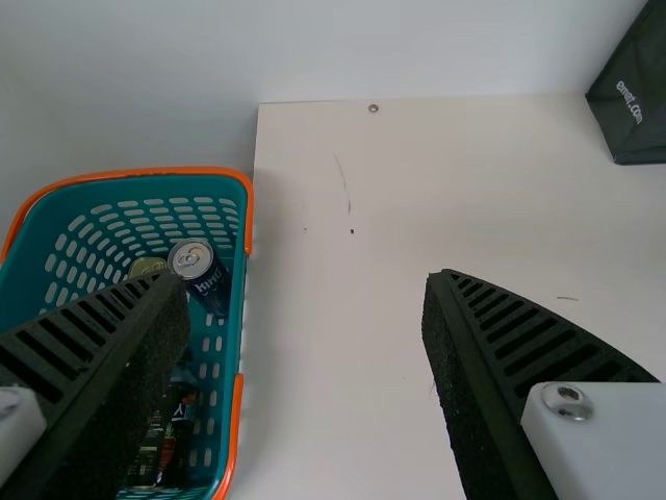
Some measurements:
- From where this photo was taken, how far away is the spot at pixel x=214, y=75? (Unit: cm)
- The estimated depth of the spot at pixel x=214, y=75 from the camera is 55.9 cm.
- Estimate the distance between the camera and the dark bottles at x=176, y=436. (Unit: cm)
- The dark bottles at x=176, y=436 are at a depth of 48.0 cm.
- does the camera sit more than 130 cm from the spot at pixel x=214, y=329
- no
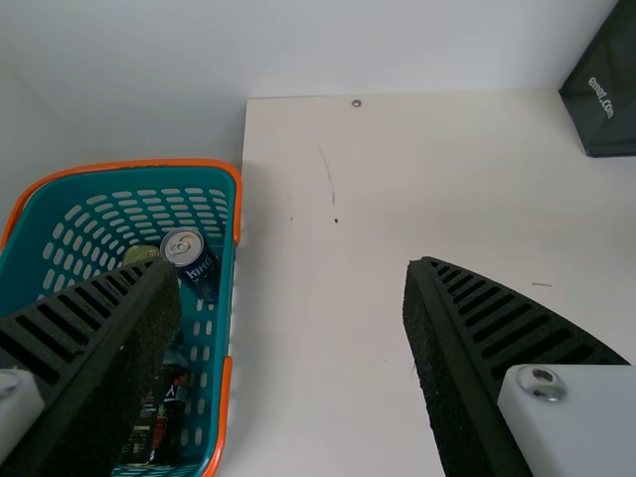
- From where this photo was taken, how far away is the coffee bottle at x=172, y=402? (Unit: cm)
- The estimated depth of the coffee bottle at x=172, y=402 from the camera is 48.8 cm.
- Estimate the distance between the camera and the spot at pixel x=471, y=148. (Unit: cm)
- The spot at pixel x=471, y=148 is at a depth of 54.8 cm.
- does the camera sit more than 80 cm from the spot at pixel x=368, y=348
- no
